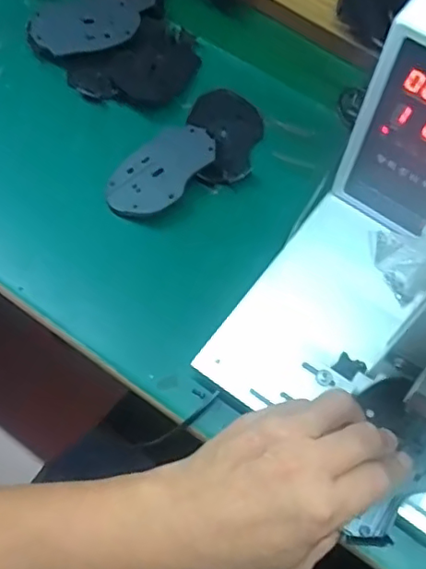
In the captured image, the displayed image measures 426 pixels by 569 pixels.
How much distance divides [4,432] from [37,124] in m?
0.95

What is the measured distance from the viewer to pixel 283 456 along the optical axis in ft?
1.08

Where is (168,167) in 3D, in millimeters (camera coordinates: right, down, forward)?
(-42, -107, 549)

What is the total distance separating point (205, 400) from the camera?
459 mm

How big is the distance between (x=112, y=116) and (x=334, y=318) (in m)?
0.31

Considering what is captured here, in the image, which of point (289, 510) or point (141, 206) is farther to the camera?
point (141, 206)

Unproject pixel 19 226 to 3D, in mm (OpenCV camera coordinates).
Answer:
(-179, -53, 542)

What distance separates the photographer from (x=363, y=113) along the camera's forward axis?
450 millimetres

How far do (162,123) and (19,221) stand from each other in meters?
0.17

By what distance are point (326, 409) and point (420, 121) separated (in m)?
0.22

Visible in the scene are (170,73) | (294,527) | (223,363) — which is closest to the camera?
(294,527)

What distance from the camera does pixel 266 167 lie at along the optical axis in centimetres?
59.3

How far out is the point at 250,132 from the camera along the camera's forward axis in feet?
1.99

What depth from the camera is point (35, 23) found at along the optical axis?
634 mm

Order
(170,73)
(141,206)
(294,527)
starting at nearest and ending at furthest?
(294,527)
(141,206)
(170,73)

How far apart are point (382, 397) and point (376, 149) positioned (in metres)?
0.19

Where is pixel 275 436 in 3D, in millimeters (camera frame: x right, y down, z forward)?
(37, 91, 339)

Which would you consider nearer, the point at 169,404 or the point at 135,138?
the point at 169,404

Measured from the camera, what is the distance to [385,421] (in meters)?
0.40

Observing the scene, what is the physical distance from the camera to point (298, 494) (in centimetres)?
31.4

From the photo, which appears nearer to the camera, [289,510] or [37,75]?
[289,510]

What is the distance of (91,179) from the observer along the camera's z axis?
56.5cm

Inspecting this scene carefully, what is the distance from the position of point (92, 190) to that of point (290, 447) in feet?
1.09
